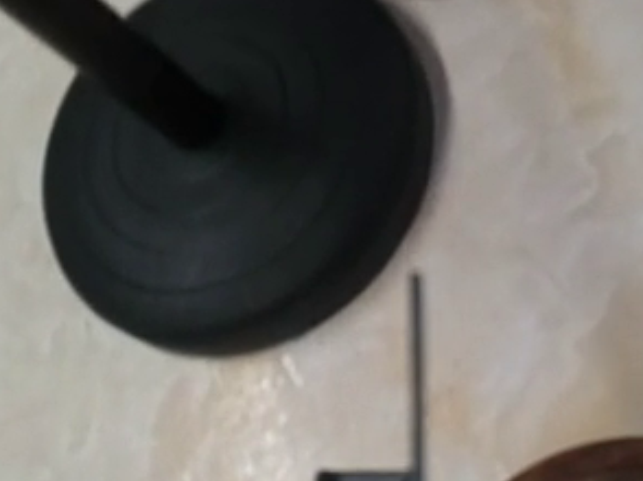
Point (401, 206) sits 0.27 m from the camera.
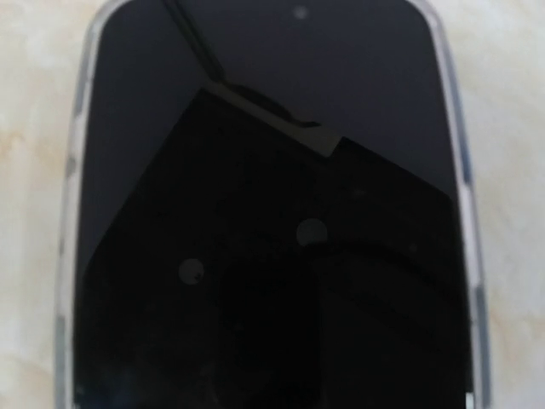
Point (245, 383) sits 0.09 m from the camera.
